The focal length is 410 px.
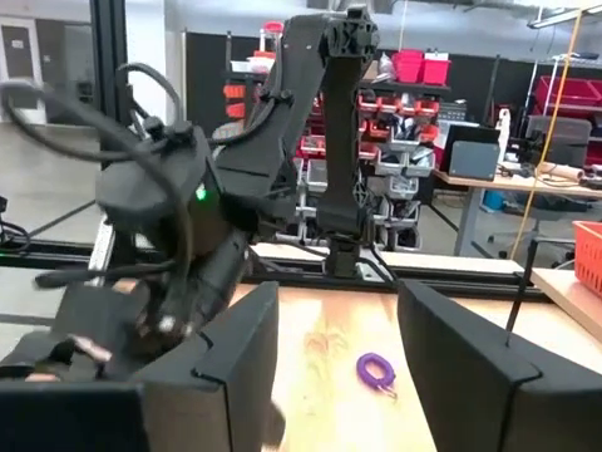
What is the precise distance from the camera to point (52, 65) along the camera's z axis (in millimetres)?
4772

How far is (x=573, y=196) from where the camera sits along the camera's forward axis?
82.90 inches

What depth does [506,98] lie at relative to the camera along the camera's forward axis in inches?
181.72

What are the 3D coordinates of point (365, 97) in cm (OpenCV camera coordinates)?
(34.0, -67.6, 214.8)

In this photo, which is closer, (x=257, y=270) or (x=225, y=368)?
(x=225, y=368)

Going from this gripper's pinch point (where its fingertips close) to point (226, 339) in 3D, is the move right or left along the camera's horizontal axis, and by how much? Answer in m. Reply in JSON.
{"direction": "left", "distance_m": 0.022}

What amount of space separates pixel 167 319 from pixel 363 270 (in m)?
0.491

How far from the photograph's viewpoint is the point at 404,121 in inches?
84.19

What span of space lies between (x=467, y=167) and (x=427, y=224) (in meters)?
1.629

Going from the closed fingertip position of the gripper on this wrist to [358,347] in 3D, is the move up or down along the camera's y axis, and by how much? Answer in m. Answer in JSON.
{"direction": "down", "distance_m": 0.135}

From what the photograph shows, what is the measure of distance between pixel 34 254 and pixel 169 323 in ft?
1.773

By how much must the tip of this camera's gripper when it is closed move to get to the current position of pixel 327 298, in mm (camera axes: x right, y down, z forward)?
(32, 93, 524)

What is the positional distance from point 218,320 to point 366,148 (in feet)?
7.276

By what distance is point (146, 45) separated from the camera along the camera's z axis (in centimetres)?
471.4

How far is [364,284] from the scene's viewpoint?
661mm

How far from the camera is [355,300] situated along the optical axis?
2.071 feet

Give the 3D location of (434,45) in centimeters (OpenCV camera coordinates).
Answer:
(149.3, -201.1, 455.6)

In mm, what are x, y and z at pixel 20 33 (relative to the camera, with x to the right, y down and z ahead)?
(-3265, -2241, 4678)

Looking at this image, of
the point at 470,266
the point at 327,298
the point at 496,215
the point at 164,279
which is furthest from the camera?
the point at 496,215

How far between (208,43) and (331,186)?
4.283 m

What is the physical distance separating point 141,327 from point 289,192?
0.512ft

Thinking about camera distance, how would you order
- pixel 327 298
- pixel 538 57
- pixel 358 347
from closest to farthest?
pixel 358 347
pixel 327 298
pixel 538 57

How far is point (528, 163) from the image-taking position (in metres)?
2.475

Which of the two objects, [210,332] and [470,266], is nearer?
[210,332]

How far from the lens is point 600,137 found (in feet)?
13.760

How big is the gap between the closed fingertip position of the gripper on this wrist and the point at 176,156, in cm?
16.7

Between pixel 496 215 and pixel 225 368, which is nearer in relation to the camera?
pixel 225 368
